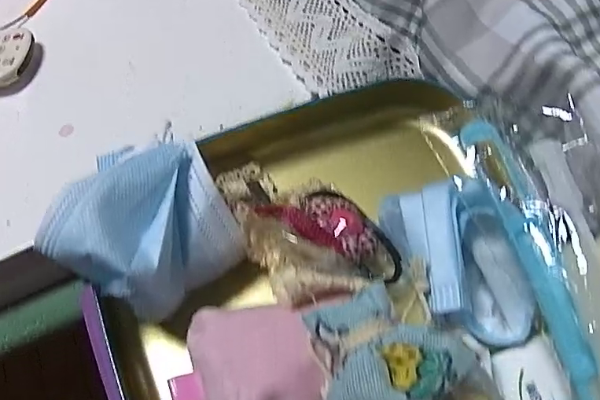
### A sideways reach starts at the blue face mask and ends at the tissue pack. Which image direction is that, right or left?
right

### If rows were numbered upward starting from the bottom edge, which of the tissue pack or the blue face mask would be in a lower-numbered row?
the tissue pack

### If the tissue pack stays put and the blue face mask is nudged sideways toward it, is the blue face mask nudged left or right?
right

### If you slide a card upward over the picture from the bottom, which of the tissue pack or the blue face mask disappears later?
the blue face mask

